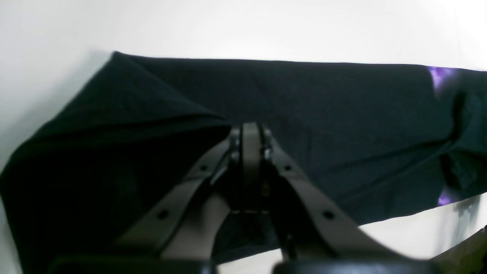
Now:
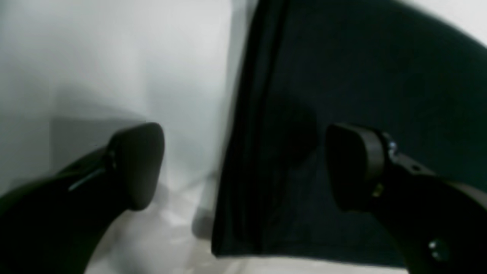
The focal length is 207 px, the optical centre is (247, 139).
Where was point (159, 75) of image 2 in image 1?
out of view
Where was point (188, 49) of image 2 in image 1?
out of view
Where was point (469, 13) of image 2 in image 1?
[201, 41]
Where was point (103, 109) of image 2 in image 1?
out of view
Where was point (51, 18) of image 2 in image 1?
out of view
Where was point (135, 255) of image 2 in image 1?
out of view
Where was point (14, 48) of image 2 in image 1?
out of view
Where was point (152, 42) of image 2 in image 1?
out of view
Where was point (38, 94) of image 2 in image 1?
out of view
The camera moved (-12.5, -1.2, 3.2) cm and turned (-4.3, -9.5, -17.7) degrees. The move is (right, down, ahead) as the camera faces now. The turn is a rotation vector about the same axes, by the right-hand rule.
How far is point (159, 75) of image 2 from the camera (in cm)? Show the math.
In image 1: out of view, so can't triangulate
Estimated depth ≈ 11.6 cm
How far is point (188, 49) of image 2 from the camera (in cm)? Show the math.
In image 1: out of view, so can't triangulate
Estimated depth ≈ 11.6 cm
